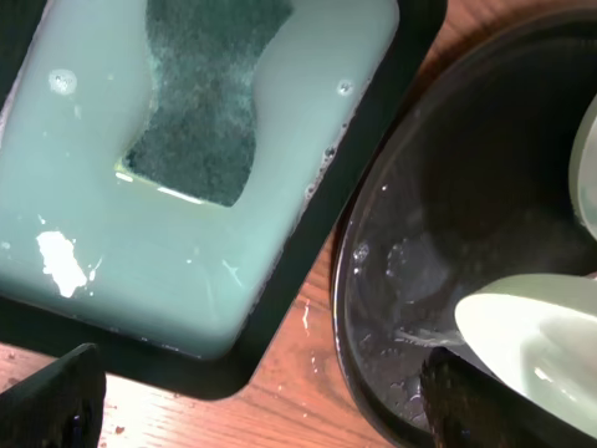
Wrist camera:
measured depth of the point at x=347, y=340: 296 millimeters.
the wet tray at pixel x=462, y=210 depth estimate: 298 millimeters.
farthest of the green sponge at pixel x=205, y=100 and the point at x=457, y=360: The green sponge at pixel x=205, y=100.
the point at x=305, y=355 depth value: 297 millimeters.
